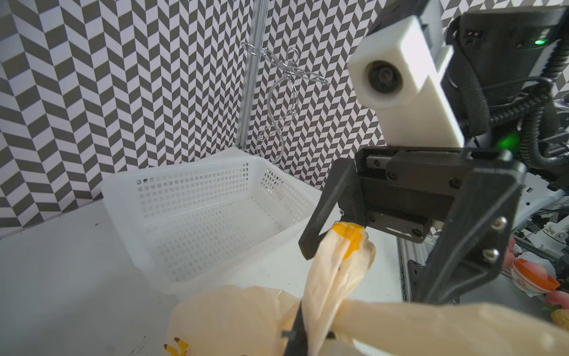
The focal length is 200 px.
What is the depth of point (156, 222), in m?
0.426
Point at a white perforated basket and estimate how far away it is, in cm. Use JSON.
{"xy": [192, 213], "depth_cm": 47.5}
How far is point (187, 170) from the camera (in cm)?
44.1
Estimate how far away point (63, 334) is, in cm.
25.9
